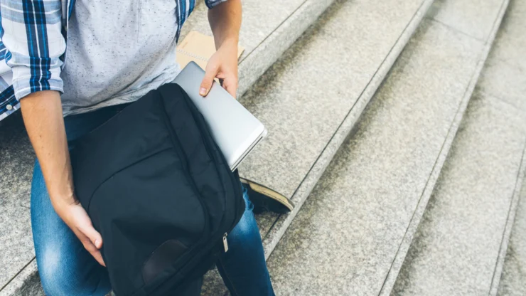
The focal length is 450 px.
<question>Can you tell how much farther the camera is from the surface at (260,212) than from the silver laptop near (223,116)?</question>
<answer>50.4 cm</answer>
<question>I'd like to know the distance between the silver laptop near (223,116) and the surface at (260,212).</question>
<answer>61.0 cm</answer>
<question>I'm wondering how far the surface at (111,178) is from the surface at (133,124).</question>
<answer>15.4 cm</answer>
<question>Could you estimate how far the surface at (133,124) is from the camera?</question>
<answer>115.5 cm</answer>
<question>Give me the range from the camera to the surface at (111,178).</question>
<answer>109.2 cm</answer>
